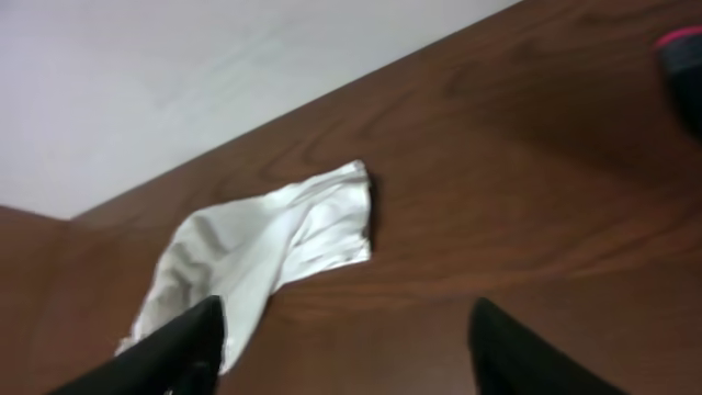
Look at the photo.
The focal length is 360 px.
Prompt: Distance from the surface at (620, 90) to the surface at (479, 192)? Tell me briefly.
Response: I get 17.3 cm.

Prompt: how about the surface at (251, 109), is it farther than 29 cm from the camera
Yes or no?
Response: Yes

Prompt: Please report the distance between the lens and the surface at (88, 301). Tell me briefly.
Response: The surface at (88, 301) sits about 75.5 cm away.

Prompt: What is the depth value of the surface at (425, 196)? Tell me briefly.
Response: Approximately 43.7 cm.

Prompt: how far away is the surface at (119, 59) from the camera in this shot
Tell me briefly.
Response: The surface at (119, 59) sits about 48.5 cm away.

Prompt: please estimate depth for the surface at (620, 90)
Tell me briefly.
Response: That's 36.3 cm.

